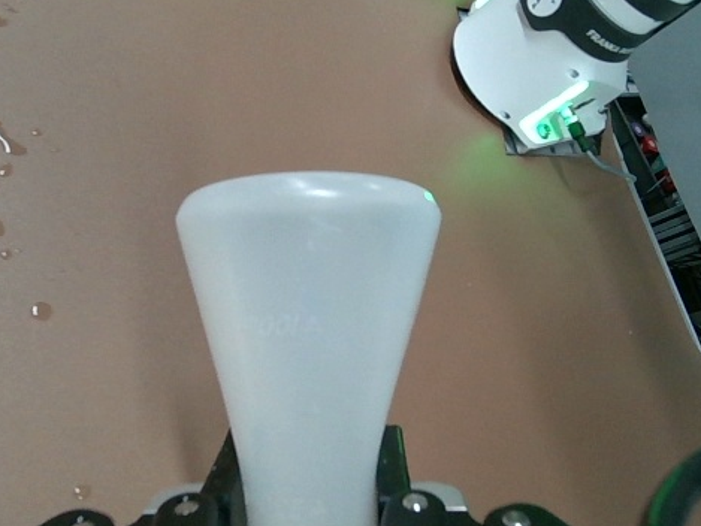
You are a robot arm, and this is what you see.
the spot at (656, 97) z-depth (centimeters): 124.9
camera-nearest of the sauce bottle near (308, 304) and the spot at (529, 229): sauce bottle near (308, 304)
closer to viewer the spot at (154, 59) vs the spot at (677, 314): spot at (154, 59)
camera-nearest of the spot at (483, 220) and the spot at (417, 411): spot at (417, 411)
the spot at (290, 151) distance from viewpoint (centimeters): 45.9
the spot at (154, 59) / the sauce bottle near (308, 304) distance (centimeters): 37.0
